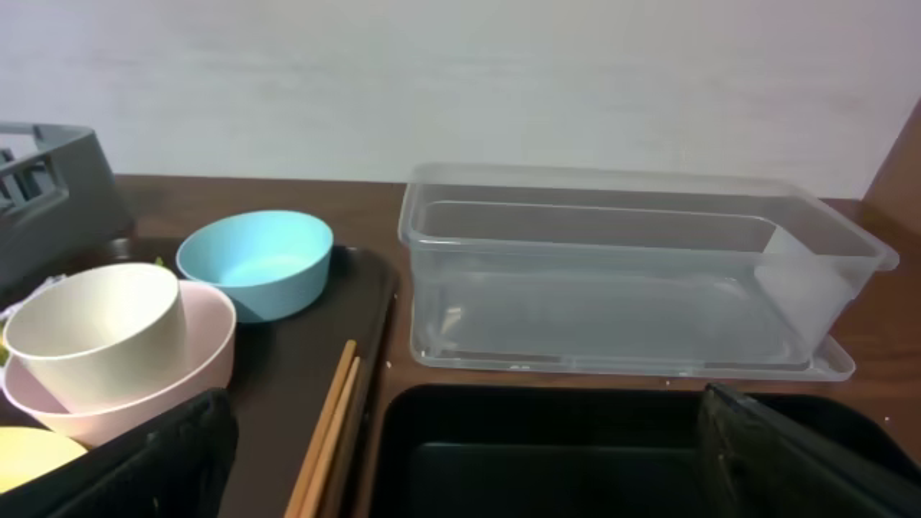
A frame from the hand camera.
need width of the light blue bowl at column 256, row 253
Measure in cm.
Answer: 11.2 cm
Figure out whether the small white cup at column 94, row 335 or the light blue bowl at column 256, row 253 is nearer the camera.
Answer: The small white cup
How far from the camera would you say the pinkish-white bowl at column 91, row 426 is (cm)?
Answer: 23.6 cm
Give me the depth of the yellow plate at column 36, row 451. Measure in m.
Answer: 0.242 m
